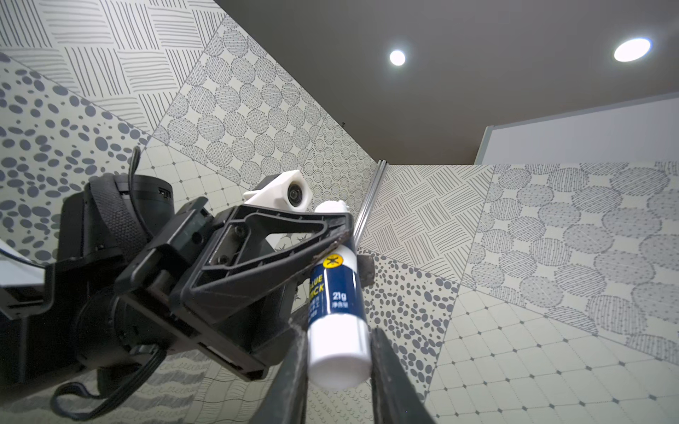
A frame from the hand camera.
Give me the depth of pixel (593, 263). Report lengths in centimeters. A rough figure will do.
Around 46 centimeters.

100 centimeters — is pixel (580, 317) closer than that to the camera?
yes

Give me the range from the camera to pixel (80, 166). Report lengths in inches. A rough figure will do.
Around 18 inches.

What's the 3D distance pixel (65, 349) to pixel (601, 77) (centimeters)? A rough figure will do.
My estimate is 230 centimeters.

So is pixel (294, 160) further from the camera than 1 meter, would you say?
no

